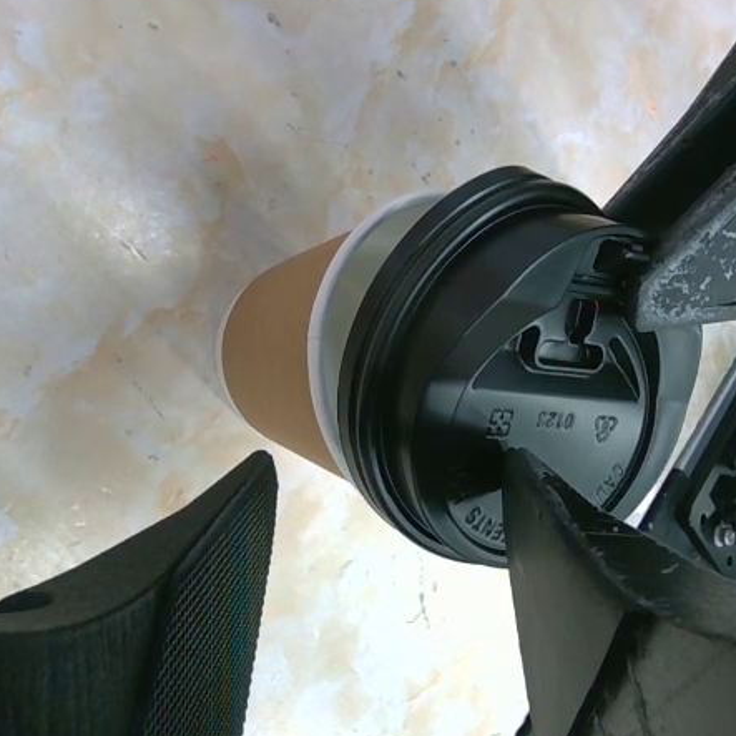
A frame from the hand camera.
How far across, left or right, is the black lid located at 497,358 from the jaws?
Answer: That's 2.0cm to the right.
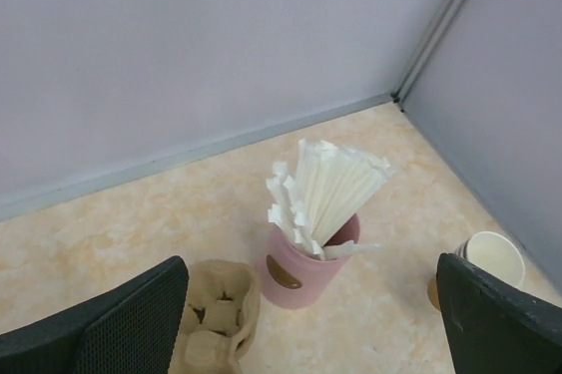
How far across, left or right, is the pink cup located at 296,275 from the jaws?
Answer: That's 1.8cm to the left.
